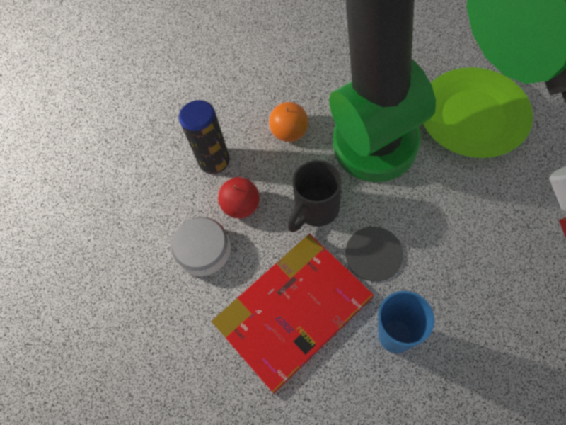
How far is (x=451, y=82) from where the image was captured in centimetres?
88.1

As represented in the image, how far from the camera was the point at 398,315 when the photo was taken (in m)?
0.709

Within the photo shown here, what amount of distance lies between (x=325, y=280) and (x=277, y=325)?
0.310 ft

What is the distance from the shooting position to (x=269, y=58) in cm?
94.7

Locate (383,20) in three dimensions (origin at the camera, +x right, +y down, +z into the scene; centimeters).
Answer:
(11.3, -21.6, 58.8)

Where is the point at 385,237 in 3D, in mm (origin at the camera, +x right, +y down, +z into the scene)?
(154, 38, 782)

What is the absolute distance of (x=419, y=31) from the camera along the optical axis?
94.7cm

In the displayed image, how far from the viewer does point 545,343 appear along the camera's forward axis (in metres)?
0.705

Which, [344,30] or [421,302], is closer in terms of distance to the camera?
[421,302]

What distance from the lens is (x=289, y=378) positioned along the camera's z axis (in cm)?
70.9

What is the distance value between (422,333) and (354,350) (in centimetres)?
10.6

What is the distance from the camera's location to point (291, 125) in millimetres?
821

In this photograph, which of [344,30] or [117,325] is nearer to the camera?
[117,325]

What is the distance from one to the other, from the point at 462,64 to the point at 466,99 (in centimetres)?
7.7

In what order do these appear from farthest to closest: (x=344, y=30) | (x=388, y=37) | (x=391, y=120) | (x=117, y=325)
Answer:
(x=344, y=30), (x=117, y=325), (x=391, y=120), (x=388, y=37)

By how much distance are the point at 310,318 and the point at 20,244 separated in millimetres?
475

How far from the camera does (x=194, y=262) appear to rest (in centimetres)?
75.5

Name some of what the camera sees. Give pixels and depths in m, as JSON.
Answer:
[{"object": "can", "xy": [201, 246], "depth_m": 0.764}, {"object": "plate", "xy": [479, 112], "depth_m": 0.860}, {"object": "coaster", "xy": [374, 253], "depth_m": 0.772}]
